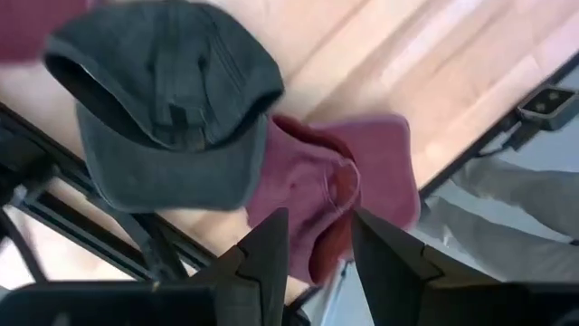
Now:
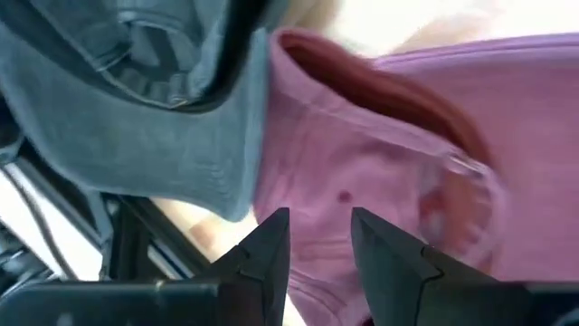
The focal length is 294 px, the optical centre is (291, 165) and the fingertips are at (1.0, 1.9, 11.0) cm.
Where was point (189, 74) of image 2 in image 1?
[206, 131]
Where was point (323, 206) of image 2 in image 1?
[284, 192]
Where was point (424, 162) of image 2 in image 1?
[328, 163]
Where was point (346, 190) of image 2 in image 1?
[294, 182]
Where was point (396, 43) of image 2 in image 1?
[308, 111]
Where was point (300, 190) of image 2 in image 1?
[272, 186]
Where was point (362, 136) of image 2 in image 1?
[303, 154]
